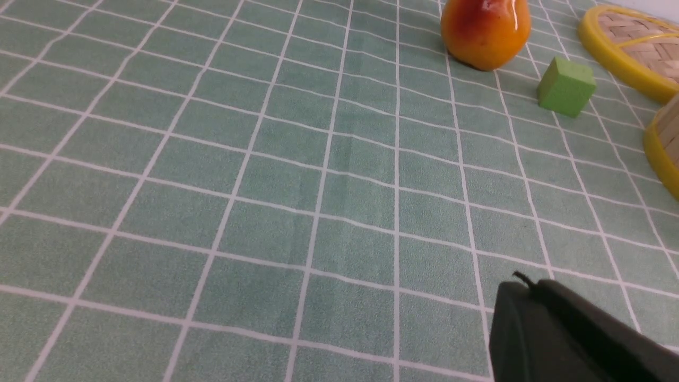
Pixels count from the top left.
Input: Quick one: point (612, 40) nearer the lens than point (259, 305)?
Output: No
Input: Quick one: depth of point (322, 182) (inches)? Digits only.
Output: 11.4
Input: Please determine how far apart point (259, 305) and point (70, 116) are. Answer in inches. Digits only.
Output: 6.3
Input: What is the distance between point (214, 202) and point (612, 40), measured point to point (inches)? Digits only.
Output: 19.3
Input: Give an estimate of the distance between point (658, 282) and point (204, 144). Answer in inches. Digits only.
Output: 11.6
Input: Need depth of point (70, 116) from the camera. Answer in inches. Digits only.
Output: 10.8
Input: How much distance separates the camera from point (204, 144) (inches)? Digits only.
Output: 11.3
